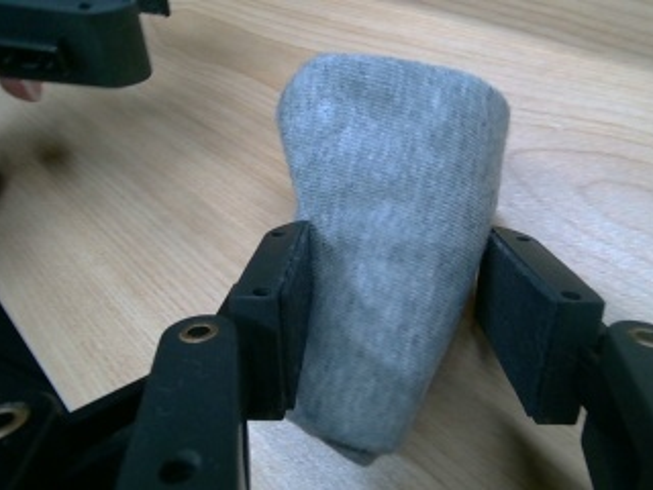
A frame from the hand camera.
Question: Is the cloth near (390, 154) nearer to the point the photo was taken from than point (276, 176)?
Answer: yes

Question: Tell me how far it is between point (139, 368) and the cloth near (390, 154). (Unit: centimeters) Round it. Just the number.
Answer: 11

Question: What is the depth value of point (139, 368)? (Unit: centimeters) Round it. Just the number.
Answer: 14

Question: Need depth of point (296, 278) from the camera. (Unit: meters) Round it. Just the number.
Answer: 0.08

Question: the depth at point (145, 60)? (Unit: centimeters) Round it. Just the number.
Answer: 13

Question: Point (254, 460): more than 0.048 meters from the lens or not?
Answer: yes

